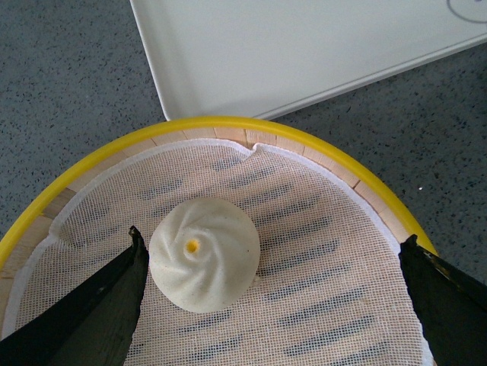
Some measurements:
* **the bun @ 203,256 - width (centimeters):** 5.6
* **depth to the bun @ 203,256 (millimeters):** 140
